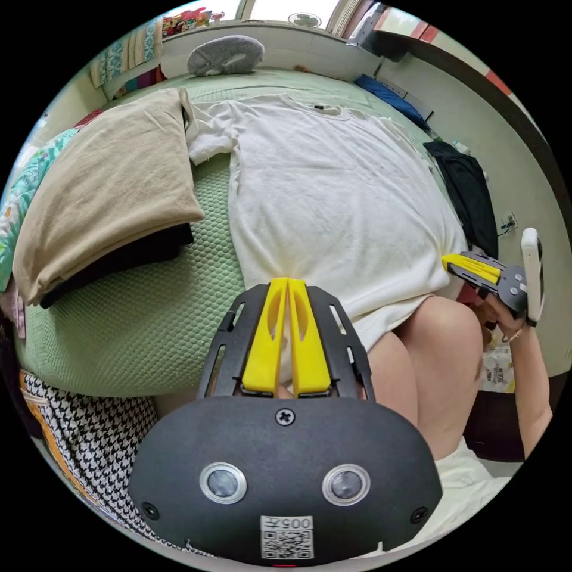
Guess how far the point at (x=352, y=299) is from the lens. Tell me briefly.
Close to 19.4cm.
Depth check: which is nearer the camera, the point at (x=189, y=221) or the point at (x=241, y=273)? Answer in a sentence.
I'd say the point at (x=189, y=221).
From the point at (x=356, y=260), how far is the point at (x=298, y=254)? Answer in a sentence.
That's roughly 7.5cm.
